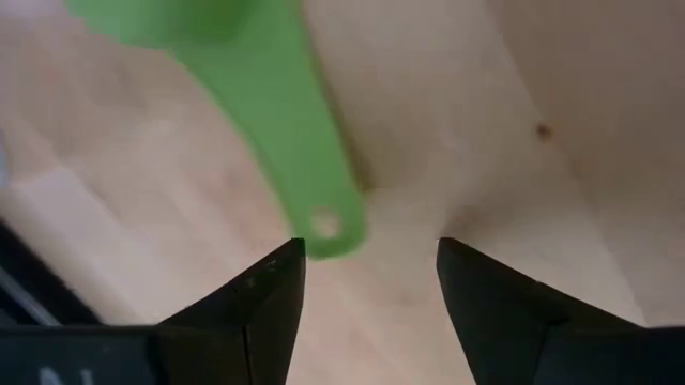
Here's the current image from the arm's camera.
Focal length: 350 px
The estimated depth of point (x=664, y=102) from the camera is 7.1 cm.
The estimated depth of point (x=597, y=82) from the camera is 7.3 cm.
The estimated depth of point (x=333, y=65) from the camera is 9.4 cm.
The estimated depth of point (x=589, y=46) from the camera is 7.1 cm.
